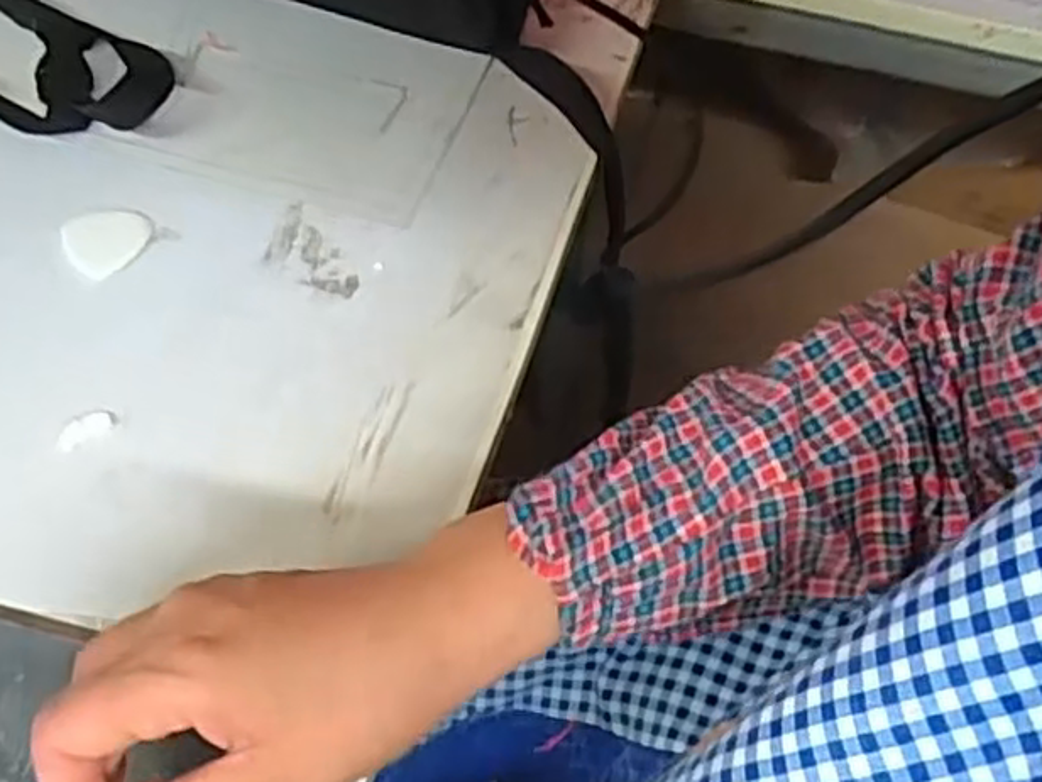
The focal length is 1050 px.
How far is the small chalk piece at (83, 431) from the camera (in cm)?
45.1
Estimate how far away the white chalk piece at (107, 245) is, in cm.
51.3
